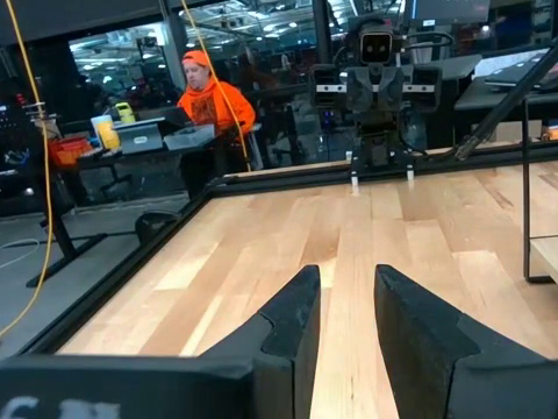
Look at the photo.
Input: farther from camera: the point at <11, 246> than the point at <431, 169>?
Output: Yes
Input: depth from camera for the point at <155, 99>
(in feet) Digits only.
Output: 11.9
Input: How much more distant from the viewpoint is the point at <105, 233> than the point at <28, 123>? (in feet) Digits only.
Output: 3.8
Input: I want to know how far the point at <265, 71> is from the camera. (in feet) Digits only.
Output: 11.2
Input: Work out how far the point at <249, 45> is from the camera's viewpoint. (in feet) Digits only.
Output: 11.0
